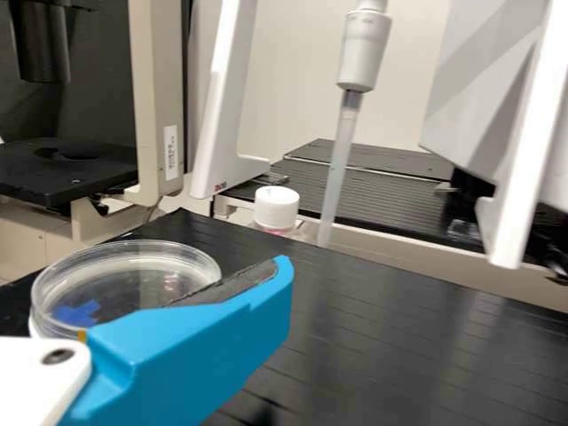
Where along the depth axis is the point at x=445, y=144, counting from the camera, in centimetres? About 46.0 centimetres from the camera.
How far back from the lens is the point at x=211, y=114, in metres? Close to 0.357 metres.
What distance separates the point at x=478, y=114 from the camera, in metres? It's about 0.387 metres away.
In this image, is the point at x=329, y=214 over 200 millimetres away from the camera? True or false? True.
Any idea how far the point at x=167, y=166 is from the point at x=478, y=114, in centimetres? The distance is about 29.7 centimetres.
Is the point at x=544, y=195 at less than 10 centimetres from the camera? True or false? False.
